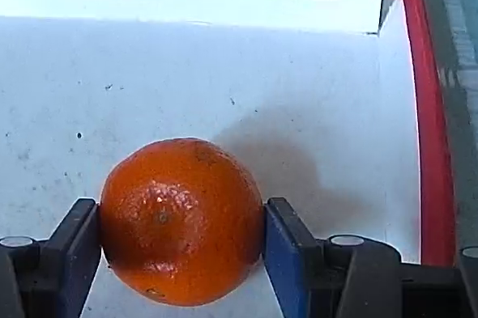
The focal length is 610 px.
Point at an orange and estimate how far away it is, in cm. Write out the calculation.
Location: (179, 203)
Endpoints: (181, 138), (181, 304)
Span in the image = 304 − 138 = 166 px
Real span ≈ 3.9 cm
Depth = focal length × real span / span in the image = 610 × 3.9 / 166 = 14.3 cm
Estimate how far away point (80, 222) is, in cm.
12.3
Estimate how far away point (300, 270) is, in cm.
9.6
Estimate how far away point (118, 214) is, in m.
0.13
